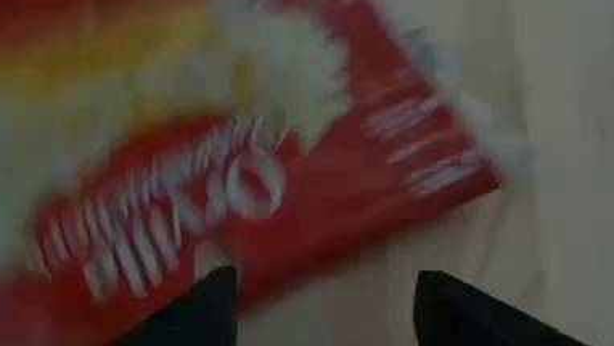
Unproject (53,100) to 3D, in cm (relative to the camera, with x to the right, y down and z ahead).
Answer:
(-6.7, -1.9, 13.5)

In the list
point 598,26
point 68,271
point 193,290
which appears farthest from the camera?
point 598,26

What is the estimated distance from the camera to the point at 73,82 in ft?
0.454

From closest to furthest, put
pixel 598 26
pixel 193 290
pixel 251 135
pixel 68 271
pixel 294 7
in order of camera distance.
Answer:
pixel 193 290
pixel 68 271
pixel 251 135
pixel 294 7
pixel 598 26

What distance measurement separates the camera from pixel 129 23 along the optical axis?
149mm

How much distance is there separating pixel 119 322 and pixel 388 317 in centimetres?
6.7

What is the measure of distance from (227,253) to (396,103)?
0.066 metres

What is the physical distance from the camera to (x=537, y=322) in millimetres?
79

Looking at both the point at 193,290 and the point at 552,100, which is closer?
the point at 193,290

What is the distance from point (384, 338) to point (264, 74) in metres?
0.079

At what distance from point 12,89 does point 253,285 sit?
82mm

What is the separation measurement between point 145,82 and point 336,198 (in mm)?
61

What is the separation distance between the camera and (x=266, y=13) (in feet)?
0.519

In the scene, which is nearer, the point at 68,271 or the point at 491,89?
the point at 68,271

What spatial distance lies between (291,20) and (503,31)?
0.077 metres

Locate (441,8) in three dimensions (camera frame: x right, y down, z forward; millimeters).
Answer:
(46, -56, 183)

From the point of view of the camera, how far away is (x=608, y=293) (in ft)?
0.490

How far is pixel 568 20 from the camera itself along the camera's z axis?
19.3 centimetres

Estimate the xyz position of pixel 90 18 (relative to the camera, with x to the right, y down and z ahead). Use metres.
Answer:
(-0.062, -0.044, 0.148)

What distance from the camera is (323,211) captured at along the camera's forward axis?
0.136 metres

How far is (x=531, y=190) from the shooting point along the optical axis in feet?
0.522

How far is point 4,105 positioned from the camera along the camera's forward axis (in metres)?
0.133

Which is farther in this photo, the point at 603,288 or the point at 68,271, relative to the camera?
the point at 603,288
